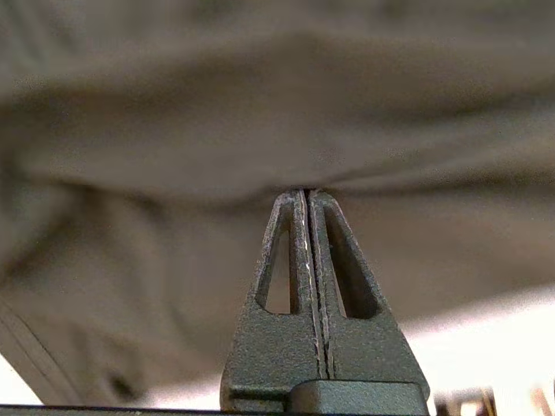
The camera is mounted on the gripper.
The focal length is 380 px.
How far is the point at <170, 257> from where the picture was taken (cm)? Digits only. 14.5
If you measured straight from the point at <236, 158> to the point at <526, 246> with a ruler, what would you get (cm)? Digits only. 11.5
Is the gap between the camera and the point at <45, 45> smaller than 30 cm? Yes.
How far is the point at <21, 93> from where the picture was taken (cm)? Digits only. 13.1
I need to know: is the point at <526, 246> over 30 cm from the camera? No.
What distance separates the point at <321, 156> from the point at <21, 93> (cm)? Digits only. 10.9
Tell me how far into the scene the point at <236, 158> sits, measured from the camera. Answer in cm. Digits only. 14.1
